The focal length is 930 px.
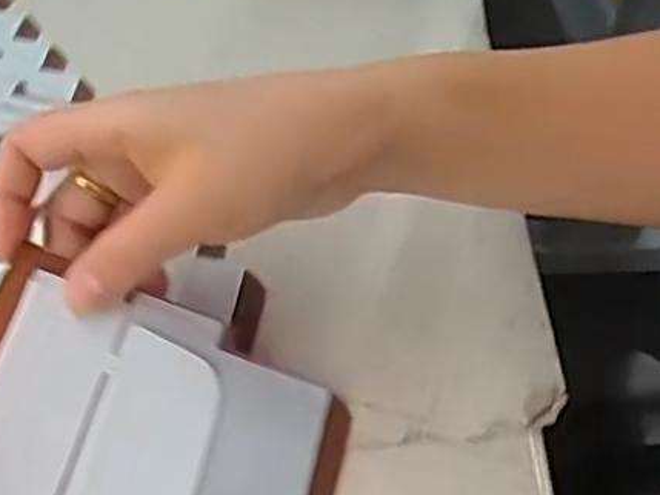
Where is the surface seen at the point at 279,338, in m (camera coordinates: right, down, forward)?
(-0.018, 0.033, 0.347)

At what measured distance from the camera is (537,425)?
0.329 metres

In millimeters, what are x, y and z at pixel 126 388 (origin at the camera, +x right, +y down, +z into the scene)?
(-64, 44, 303)

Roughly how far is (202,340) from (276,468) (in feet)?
0.158

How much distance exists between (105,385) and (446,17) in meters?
0.265

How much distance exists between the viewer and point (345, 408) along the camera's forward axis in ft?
1.089

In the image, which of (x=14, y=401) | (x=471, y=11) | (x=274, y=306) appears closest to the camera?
(x=14, y=401)

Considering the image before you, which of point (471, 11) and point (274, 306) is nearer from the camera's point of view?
point (274, 306)

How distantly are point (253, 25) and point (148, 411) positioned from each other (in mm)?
239

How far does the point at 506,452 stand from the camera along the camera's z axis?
0.326m

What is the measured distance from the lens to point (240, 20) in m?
0.476

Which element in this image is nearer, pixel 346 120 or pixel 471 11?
pixel 346 120

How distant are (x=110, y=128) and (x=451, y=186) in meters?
0.118

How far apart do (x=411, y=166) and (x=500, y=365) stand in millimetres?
84

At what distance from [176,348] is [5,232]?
0.216 ft

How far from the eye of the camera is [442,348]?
35.0 cm

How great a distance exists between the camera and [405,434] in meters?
0.330

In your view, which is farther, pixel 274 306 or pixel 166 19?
pixel 166 19

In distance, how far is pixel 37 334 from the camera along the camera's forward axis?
0.296 m

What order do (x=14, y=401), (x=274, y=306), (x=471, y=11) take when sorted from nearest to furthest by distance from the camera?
1. (x=14, y=401)
2. (x=274, y=306)
3. (x=471, y=11)

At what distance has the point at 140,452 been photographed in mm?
298

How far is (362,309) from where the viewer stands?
35.7 cm

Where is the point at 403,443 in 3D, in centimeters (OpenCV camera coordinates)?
(2.6, 6.7, 32.9)
